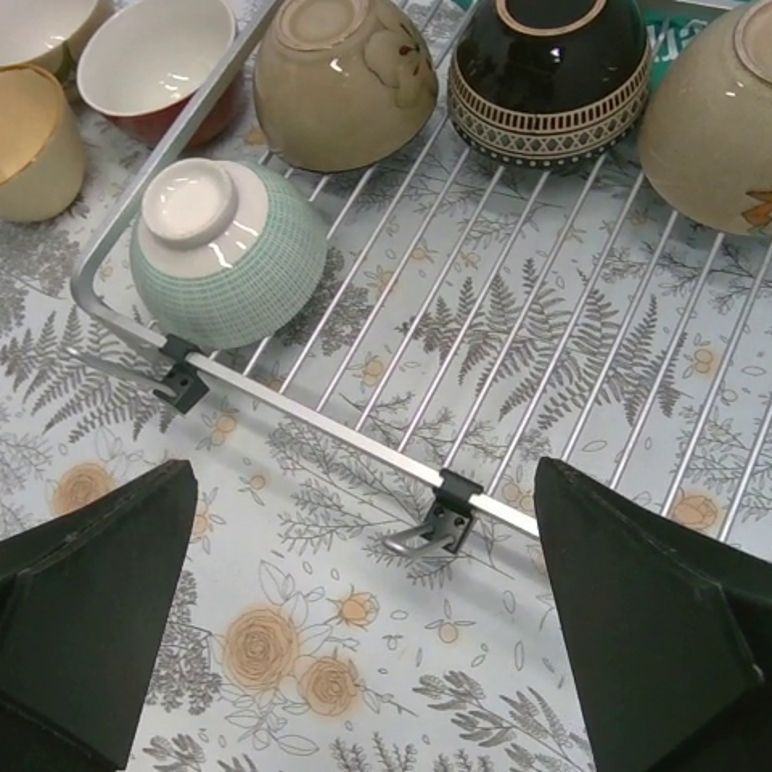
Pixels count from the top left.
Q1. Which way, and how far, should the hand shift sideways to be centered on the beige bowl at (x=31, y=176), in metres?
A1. 0.222 metres to the left

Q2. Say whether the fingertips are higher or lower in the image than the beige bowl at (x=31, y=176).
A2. lower

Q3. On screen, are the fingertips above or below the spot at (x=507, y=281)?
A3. below

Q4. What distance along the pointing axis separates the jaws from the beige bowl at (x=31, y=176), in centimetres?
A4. 29.1 centimetres

